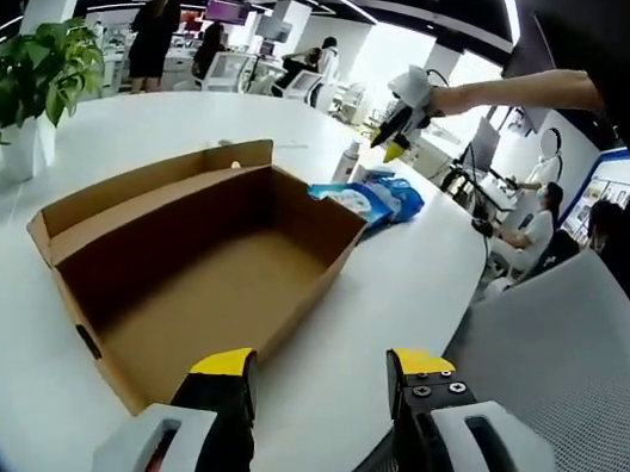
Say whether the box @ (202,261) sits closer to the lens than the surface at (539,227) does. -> yes
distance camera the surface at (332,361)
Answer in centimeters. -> 24.3 cm
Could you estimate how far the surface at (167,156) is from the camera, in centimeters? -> 42.5 cm
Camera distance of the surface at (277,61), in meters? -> 3.432 m
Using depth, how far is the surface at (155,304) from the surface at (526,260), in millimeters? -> 2092 mm
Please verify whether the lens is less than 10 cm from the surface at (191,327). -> no
